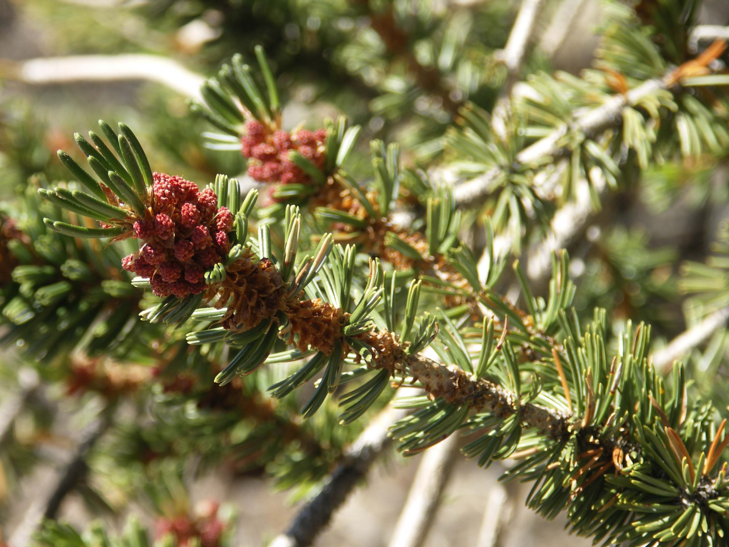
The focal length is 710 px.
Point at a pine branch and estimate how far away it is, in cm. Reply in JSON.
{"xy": [552, 141], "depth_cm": 21.7}
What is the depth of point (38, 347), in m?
0.199
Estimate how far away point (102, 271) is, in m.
0.207
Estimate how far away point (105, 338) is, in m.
0.203
